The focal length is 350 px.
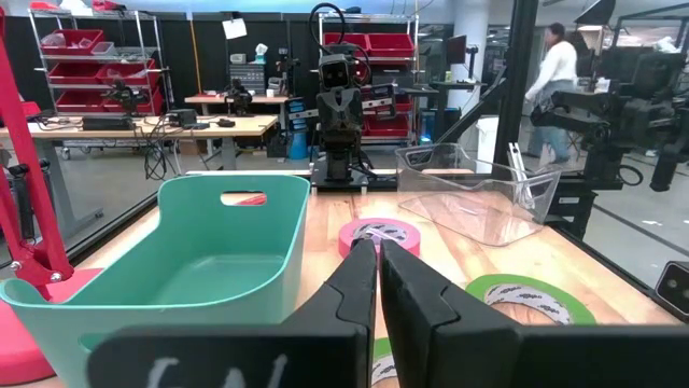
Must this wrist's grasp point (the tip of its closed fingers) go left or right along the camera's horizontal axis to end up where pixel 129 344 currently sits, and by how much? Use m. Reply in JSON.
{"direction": "left", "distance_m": 0.032}

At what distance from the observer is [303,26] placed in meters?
4.559

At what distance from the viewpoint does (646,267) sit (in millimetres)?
2082

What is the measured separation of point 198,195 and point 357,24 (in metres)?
4.616

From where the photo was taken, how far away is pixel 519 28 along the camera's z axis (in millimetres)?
666

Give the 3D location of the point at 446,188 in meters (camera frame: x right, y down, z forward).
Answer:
(0.164, -0.016, 0.579)

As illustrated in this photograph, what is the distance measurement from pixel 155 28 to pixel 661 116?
5055 mm

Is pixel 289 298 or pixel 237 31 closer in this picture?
pixel 289 298

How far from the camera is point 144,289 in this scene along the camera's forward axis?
363mm

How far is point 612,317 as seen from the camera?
0.374 m

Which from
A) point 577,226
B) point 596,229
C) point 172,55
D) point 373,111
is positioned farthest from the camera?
point 172,55

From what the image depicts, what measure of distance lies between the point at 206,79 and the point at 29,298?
4876 mm

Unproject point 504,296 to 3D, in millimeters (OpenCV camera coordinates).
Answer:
(177, 112, 392)

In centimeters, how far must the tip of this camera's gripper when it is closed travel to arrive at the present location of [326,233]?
46.3

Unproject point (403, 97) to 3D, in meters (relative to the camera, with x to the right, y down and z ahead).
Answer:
(0.715, -1.282, 4.471)

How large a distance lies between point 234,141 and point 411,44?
3062 millimetres

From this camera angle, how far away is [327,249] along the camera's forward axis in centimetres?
51.6

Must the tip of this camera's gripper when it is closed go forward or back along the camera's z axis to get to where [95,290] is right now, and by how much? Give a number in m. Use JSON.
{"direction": "forward", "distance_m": 0.192}

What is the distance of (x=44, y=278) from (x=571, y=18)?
4.715 metres

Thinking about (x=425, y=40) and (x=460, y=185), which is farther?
(x=425, y=40)

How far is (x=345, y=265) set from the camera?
3.36 inches

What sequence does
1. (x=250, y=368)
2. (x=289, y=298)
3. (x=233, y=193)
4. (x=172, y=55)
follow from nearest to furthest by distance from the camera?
(x=250, y=368), (x=289, y=298), (x=233, y=193), (x=172, y=55)

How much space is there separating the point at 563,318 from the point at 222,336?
0.412 m

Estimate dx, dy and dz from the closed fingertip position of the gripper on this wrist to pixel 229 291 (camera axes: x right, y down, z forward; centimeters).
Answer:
(-14.8, 9.1, 29.7)

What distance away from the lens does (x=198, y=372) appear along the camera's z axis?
0.035 metres

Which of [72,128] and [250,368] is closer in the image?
[250,368]

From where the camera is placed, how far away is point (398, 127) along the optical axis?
4.685 metres
